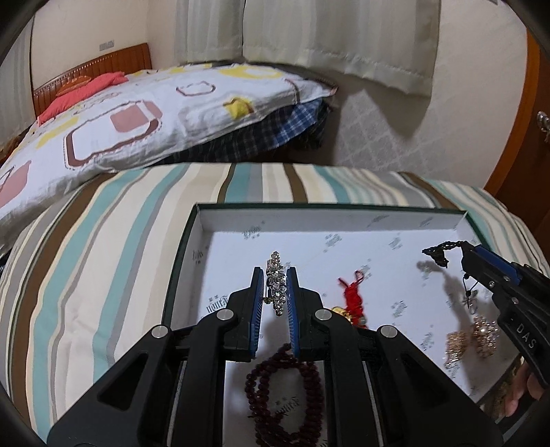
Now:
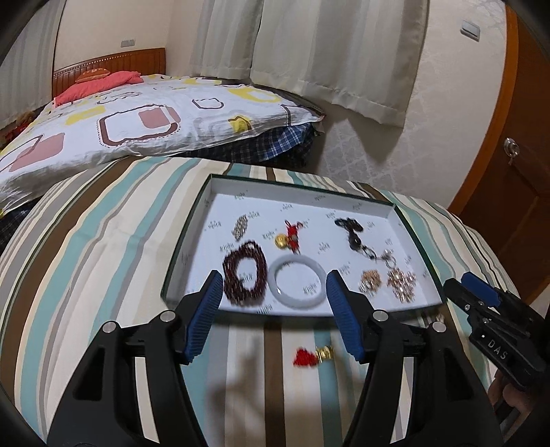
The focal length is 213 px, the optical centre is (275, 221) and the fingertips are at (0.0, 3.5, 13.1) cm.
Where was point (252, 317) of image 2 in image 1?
out of view
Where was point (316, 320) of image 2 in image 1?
out of view
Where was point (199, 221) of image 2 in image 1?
[190, 294]
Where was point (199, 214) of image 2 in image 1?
[187, 282]
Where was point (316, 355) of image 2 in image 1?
out of view
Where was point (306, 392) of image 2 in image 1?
out of view
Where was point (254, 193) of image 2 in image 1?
[276, 225]
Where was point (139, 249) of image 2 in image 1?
[110, 358]
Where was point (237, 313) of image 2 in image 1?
out of view
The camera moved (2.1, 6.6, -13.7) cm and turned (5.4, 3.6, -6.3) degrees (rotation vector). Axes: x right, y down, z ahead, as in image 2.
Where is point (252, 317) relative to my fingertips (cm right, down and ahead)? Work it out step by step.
In image 1: out of view, so can't triangulate
Depth ~ 16.9 cm
Right of the camera ~ -2.0 cm
Down from the camera ~ 8.2 cm
From the fingertips = (right, down, depth) - fingertips = (-2.0, 8.2, 16.9) - (0.0, 3.5, 13.1) = (-2.0, 4.7, 3.8) cm
Would closing now pinch that exact spot? no
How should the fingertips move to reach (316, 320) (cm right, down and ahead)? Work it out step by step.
In image 1: out of view, so can't triangulate
Depth ~ 17.6 cm
Right of the camera ~ 3.7 cm
Down from the camera ~ 8.9 cm
From the fingertips = (right, down, depth) - fingertips = (3.7, 8.9, 17.6) - (0.0, 3.5, 13.1) = (3.7, 5.4, 4.5) cm
Would closing now pinch that exact spot? no
